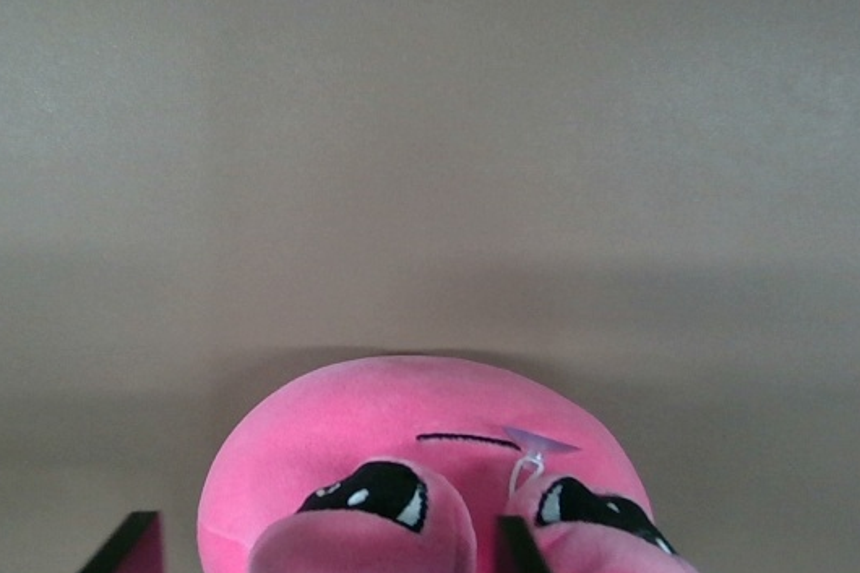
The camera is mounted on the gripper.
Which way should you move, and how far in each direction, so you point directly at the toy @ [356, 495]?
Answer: Right by 0.6 cm and up by 1.3 cm
